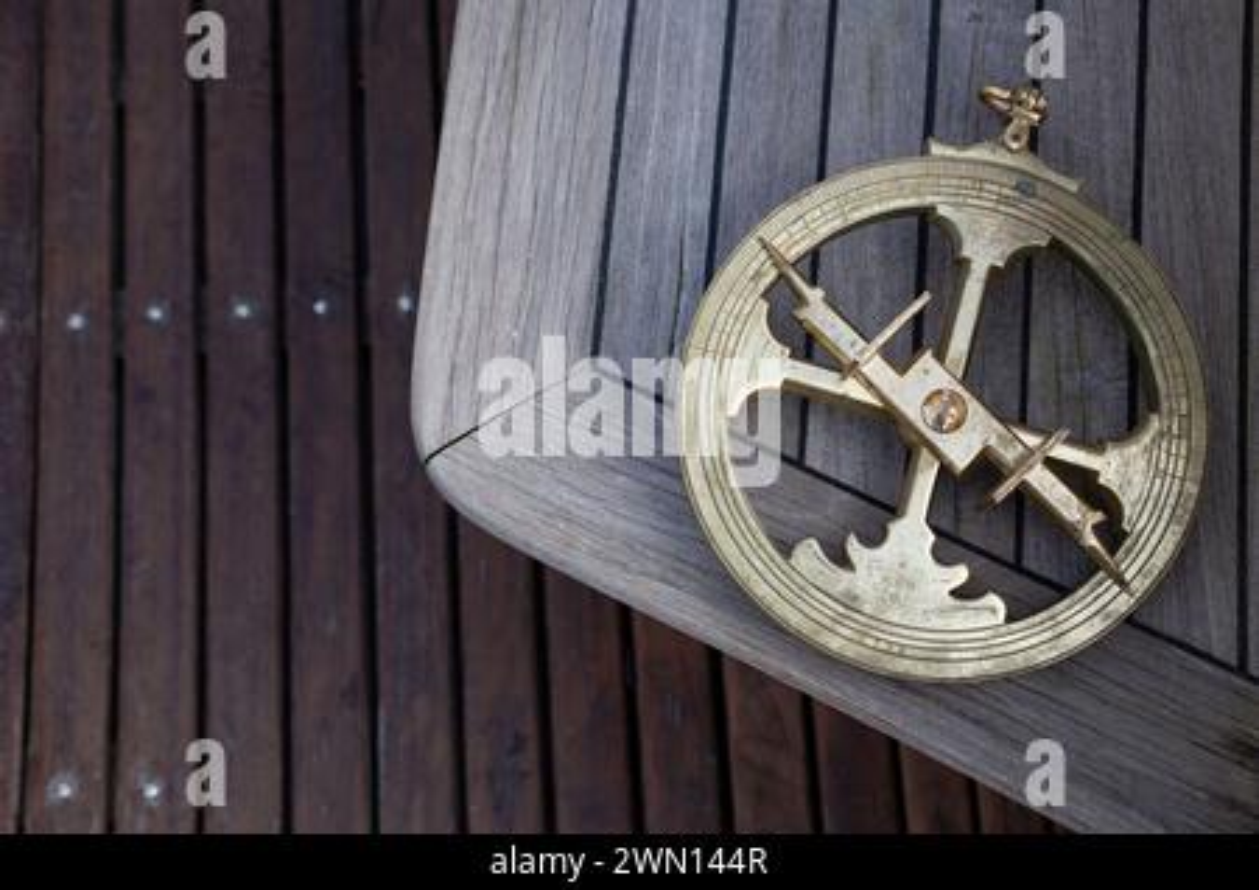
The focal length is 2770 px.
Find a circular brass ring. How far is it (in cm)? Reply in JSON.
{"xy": [748, 337], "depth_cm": 104.3}
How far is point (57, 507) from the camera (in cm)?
144.2
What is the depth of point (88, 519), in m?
1.439
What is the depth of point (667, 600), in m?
1.055
